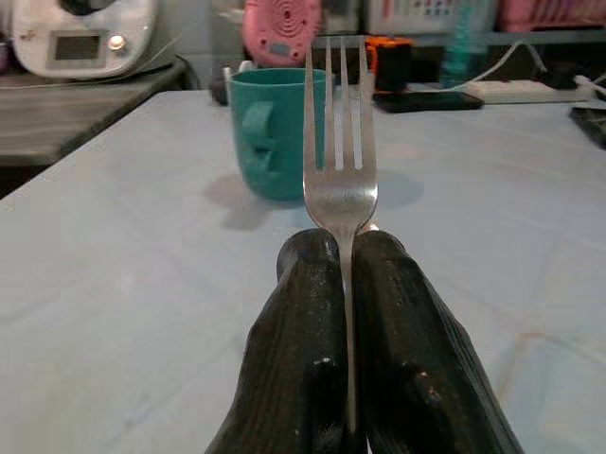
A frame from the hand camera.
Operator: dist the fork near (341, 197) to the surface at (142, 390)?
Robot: 0.122 m
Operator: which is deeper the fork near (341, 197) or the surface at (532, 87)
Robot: the surface at (532, 87)
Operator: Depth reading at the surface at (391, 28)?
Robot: 0.680 m
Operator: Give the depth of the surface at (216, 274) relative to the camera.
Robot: 0.230 m
